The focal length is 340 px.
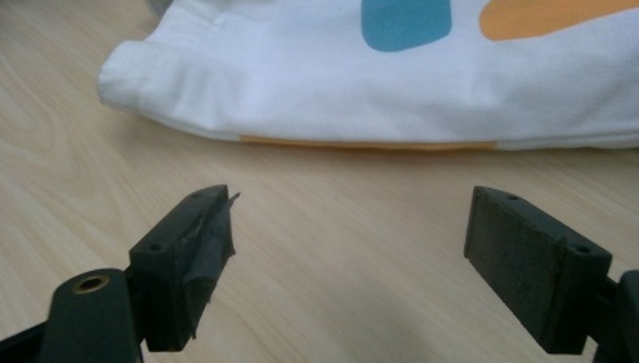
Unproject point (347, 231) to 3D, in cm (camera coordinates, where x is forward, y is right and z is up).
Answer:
(16.0, 1.3, -2.4)

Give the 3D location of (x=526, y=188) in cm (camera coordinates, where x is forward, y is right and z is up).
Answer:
(17.2, 10.6, -0.4)

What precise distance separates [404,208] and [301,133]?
6.5 centimetres

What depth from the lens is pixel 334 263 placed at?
5.93 inches

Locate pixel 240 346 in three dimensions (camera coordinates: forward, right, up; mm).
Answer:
(132, -31, -65)

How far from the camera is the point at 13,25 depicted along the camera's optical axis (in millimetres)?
262

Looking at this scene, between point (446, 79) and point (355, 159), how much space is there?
6.4 centimetres

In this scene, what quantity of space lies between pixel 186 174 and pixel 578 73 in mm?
206

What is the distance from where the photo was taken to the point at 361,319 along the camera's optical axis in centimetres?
13.7

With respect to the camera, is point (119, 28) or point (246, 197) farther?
point (119, 28)

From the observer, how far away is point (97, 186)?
175 mm

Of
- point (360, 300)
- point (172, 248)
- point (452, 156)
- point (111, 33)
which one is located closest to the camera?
point (172, 248)

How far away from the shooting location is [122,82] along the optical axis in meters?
0.174

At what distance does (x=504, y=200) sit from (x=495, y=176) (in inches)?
4.12

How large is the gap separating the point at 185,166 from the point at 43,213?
0.235ft

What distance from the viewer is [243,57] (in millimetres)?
204

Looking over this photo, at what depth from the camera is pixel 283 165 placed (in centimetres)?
18.2

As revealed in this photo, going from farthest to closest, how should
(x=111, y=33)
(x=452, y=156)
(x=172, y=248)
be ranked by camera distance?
(x=111, y=33), (x=452, y=156), (x=172, y=248)

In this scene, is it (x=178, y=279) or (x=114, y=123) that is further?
(x=114, y=123)

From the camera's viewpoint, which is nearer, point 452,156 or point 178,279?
point 178,279

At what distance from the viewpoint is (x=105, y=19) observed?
266 mm

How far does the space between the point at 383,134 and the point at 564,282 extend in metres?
0.119

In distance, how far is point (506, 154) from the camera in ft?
0.604
